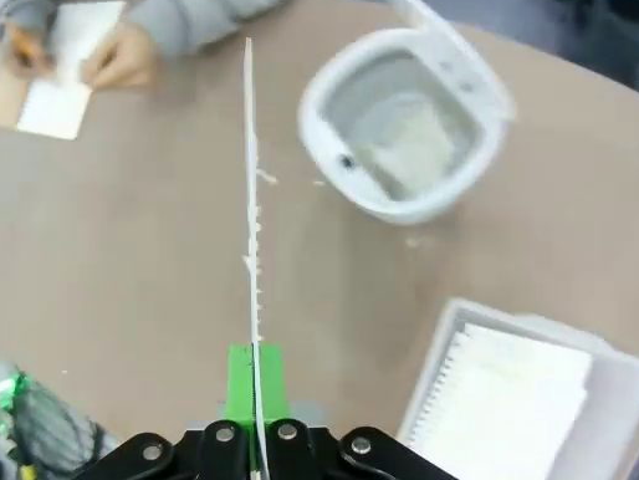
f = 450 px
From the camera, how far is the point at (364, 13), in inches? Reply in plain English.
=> The camera sees the point at (364, 13) at a depth of 18.0 in.
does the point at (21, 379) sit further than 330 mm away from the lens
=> yes
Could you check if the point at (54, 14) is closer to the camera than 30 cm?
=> no
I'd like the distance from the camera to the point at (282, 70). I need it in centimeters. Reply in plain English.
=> The point at (282, 70) sits 47.6 cm from the camera.
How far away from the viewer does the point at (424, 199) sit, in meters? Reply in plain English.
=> The range from the camera to the point at (424, 199) is 0.307 m.
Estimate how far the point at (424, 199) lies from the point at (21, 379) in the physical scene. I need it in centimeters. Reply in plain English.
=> The actual distance between the point at (21, 379) and the point at (424, 199) is close to 81.1 cm.
